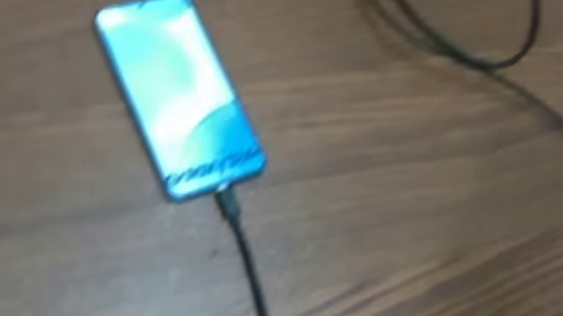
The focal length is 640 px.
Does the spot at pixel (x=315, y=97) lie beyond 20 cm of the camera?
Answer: Yes.
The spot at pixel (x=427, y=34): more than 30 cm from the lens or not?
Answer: Yes.
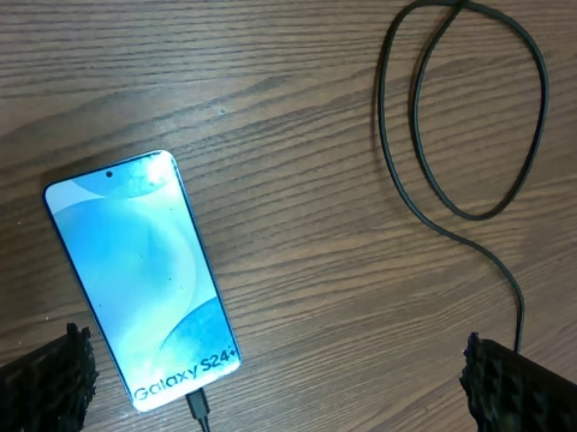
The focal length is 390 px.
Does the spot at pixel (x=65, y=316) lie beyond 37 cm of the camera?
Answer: No.
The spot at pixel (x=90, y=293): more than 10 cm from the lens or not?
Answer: Yes.
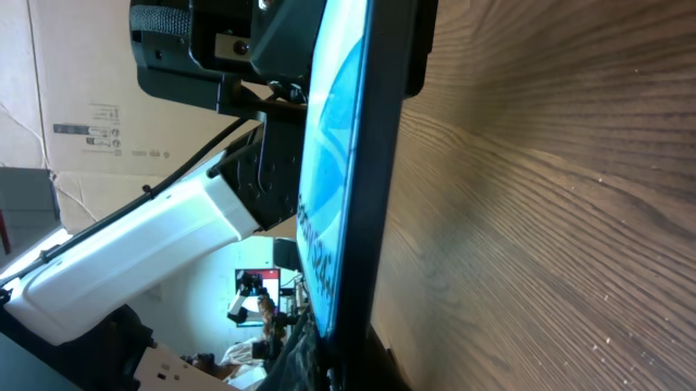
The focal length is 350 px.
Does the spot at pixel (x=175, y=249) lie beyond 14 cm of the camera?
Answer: Yes.
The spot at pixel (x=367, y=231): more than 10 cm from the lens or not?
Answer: No.
